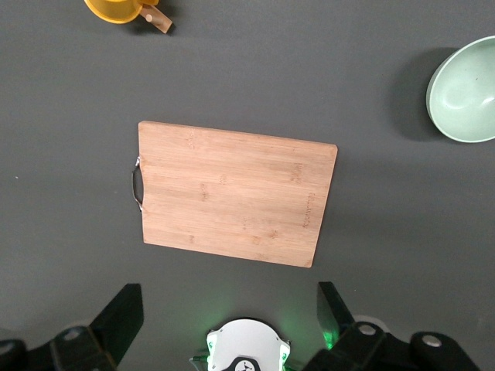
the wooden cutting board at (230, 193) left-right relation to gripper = left
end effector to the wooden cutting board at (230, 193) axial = 37 cm
